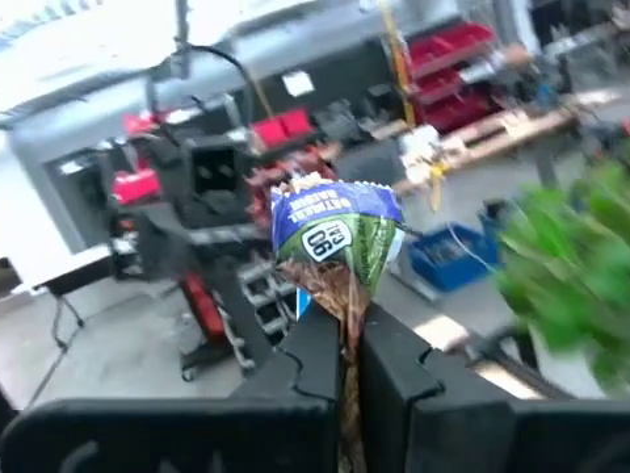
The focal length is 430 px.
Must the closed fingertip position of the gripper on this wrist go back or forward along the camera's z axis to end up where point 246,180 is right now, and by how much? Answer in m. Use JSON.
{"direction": "forward", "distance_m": 0.271}

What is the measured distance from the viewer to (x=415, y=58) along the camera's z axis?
4.931m

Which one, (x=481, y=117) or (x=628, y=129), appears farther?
(x=481, y=117)

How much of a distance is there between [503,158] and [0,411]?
4657 millimetres

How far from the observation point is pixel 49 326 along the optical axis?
485.9 cm

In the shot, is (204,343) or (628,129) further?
(204,343)

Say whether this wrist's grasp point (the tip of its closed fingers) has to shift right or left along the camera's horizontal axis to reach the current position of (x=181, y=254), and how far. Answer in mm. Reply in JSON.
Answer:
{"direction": "left", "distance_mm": 107}

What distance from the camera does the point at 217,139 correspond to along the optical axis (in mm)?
373

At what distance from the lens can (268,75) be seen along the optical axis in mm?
4972

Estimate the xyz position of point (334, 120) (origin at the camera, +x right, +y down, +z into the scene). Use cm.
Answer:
(22.0, -138.4, 507.2)

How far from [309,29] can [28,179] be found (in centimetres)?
372.4

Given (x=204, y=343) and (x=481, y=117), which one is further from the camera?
(x=481, y=117)

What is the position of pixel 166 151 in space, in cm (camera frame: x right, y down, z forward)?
(-14.3, -8.1, 39.9)

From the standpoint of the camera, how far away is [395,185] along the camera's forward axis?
2401 mm

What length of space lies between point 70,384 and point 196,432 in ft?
13.416

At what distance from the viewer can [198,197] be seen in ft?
1.195

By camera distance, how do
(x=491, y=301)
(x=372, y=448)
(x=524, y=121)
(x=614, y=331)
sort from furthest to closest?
(x=524, y=121) > (x=491, y=301) > (x=614, y=331) > (x=372, y=448)

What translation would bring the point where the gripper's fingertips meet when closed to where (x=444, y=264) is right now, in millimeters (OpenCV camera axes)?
(777, 153, 2498)

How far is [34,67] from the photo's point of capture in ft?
13.182

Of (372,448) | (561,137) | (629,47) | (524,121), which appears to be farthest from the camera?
(629,47)

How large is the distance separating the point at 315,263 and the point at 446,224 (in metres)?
3.153

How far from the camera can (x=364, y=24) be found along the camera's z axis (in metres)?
5.109

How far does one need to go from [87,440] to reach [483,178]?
440.2 cm

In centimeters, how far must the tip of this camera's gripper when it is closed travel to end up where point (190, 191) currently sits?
28.9

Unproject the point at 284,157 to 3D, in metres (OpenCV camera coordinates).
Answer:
(-0.167, -0.422, 2.255)

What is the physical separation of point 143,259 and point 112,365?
3.641 meters

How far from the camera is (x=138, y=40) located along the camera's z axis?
13.622ft
